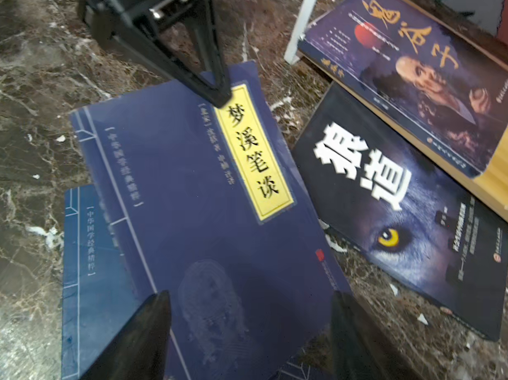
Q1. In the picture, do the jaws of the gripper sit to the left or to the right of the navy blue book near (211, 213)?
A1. right

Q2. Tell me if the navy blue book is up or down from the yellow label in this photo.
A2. down

